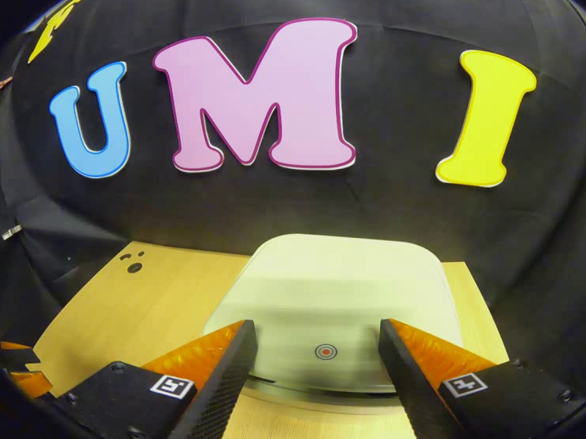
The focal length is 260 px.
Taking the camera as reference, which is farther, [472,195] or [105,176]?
[105,176]

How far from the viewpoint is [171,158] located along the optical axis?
1.474 feet

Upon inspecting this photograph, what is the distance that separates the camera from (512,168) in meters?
0.33

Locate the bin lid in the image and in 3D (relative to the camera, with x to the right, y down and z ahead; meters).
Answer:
(325, 352), at (0.019, 0.101, 0.145)

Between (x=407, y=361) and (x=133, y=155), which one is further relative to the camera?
(x=133, y=155)

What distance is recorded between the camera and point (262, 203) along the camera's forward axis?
0.50 metres

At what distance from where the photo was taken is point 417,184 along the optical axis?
1.342ft

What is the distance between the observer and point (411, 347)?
101 mm

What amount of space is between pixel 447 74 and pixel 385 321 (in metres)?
0.39

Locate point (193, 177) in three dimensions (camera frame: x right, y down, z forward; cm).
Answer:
(-20.5, -9.6, 47.8)

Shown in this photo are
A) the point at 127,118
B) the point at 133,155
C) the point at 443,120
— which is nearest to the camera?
the point at 443,120

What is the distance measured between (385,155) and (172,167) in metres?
0.41

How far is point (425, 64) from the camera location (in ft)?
0.86

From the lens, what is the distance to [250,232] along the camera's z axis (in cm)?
58.6

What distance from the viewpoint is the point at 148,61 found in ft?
1.01

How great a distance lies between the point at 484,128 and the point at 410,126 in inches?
5.30

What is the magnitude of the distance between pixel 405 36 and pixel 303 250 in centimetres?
36.9

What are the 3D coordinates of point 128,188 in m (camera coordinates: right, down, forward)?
(-0.416, -0.085, 0.528)
